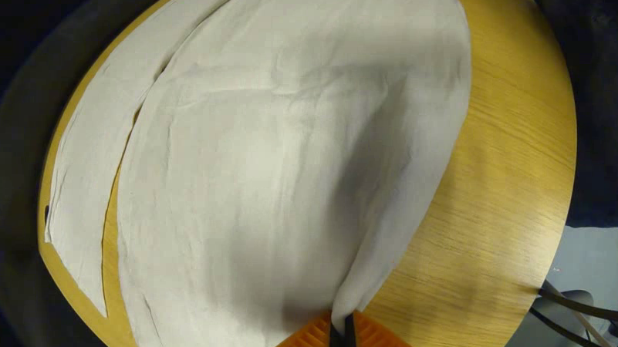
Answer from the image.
**Give a pixel on the table, and its distance along the optical axis in centimeters.**
x=507, y=161, 11.2 centimeters

